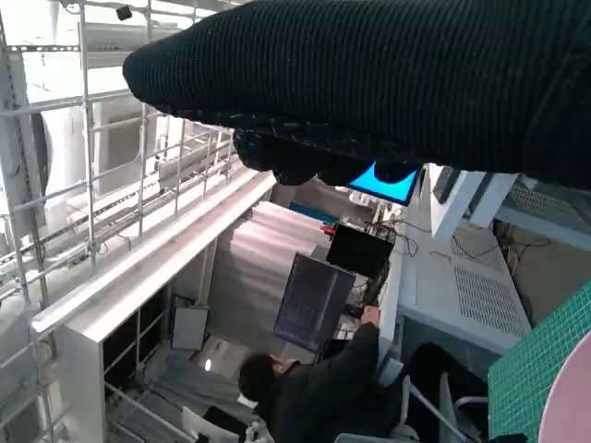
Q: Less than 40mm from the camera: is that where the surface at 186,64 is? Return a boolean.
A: false
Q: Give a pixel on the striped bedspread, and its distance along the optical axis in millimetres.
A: not in view
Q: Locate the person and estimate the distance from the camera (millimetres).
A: 314,382, 1210mm
